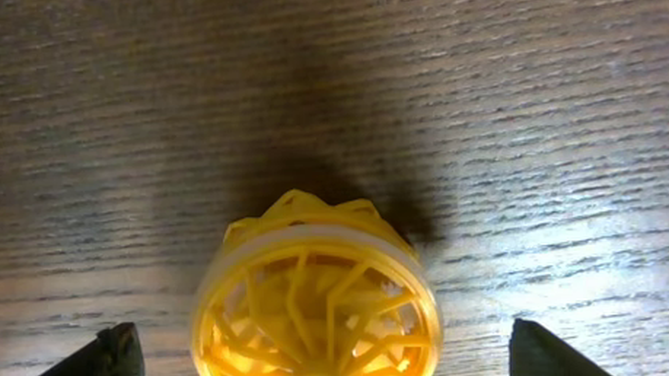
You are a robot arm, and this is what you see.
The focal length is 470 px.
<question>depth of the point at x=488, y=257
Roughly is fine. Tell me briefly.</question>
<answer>Roughly 12 cm.</answer>
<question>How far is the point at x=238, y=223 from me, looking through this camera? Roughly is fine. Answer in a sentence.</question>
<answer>Its depth is about 11 cm.</answer>
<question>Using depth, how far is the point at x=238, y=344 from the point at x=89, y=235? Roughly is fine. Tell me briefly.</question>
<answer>roughly 5 cm</answer>
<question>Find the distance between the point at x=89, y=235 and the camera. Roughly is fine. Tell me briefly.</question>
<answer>Maybe 11 cm.</answer>
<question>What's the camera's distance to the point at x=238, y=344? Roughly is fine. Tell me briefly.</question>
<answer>9 cm from the camera.</answer>
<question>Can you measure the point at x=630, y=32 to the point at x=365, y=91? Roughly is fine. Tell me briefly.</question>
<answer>About 6 cm.</answer>
